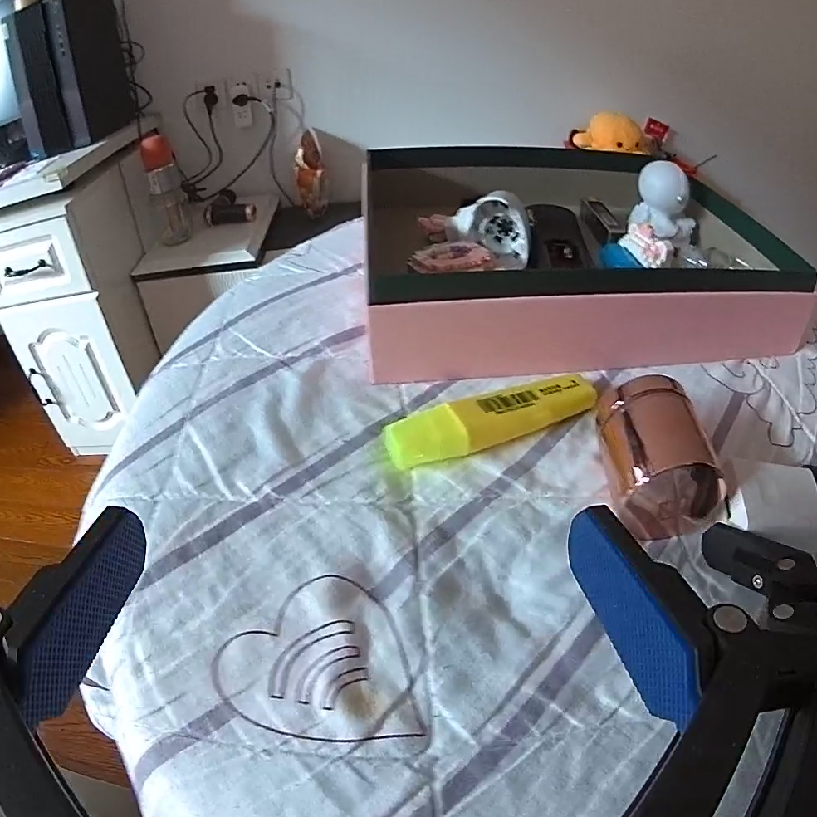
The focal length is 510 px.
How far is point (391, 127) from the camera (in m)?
1.250
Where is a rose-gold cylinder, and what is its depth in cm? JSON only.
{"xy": [666, 481], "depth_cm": 15.4}
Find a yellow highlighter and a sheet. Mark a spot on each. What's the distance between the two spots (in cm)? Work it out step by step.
Yellow highlighter: at (458, 428), depth ≈ 20.8 cm
Sheet: at (357, 675), depth ≈ 14.1 cm
Offset in the image plane ≈ 8.3 cm
Depth offset = 20.8 − 14.1 = 6.7 cm
Total distance = √(offset in the image plane² + depth offset²) = √(8.3² + 6.7²) = 10.7 cm
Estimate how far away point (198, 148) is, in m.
1.255
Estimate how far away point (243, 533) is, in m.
0.189
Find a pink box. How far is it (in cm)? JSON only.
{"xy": [514, 323], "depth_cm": 23.7}
